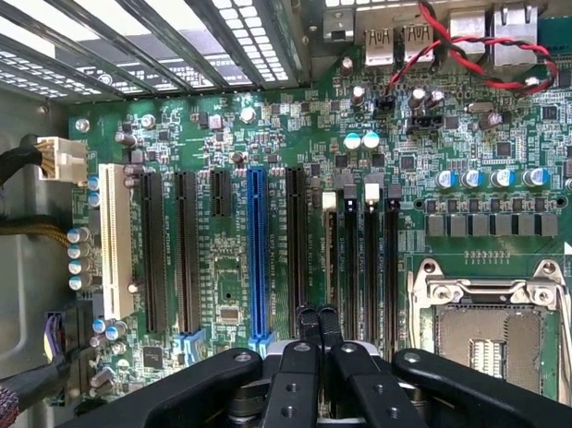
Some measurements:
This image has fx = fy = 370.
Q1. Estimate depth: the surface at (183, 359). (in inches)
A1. 8.2 in.

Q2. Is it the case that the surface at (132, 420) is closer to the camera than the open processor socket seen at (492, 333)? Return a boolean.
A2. True

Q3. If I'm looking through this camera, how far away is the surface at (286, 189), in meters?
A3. 0.188 m.

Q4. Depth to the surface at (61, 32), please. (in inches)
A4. 5.1 in.

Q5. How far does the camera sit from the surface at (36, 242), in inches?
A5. 7.8 in.

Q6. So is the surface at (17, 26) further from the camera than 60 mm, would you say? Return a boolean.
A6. True

